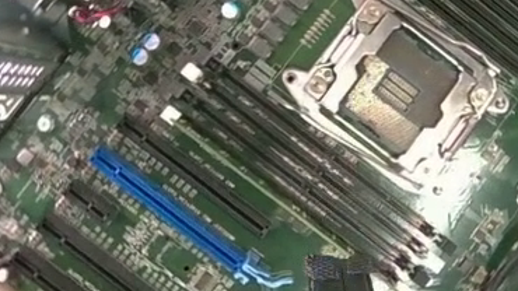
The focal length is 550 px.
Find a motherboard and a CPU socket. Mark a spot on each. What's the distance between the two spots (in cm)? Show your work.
Motherboard: at (324, 74), depth ≈ 28.1 cm
CPU socket: at (399, 91), depth ≈ 28.4 cm
Gap in the image plane ≈ 4.0 cm
Depth gap = 28.4 − 28.1 = 0.3 cm
Straight-line distance = √(gap in the image plane² + depth gap²) = √(4.0² + 0.3²) = 4.0 cm
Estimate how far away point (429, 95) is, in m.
0.284
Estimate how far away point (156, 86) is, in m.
0.279
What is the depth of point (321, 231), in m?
0.263
